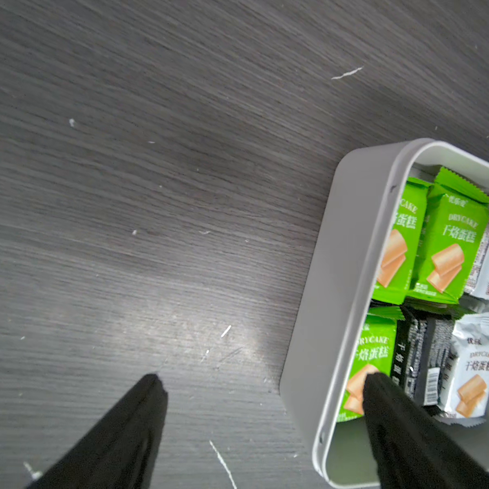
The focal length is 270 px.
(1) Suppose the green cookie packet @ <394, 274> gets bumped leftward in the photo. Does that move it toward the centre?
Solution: yes
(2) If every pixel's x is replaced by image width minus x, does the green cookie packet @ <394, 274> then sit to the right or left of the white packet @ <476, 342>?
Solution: right
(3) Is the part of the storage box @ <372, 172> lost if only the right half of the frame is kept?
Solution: no
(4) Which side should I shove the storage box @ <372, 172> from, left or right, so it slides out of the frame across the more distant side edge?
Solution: right
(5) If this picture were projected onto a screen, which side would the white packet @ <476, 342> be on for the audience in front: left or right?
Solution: right
